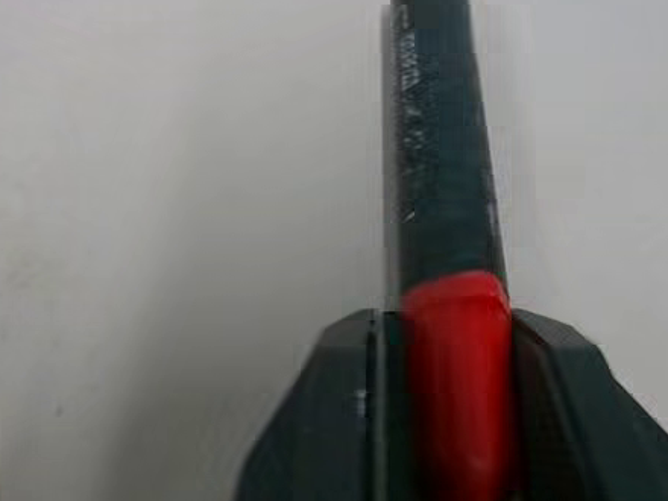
How far away does the surface at column 175, row 277 sit from the point where this was shot?
11.0cm.
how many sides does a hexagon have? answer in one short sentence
a hexagon has six sides.
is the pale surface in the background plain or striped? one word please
plain
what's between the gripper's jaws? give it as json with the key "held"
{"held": "marker"}
From the camera's viewpoint, is the surface at column 120, row 460 closer in than the surface at column 169, row 175? Reply YES or NO.
YES.
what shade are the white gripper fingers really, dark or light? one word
dark
am i right that the red marker @ column 444, row 198 is further from camera than the surface at column 12, row 195
Reply YES or NO.
NO.
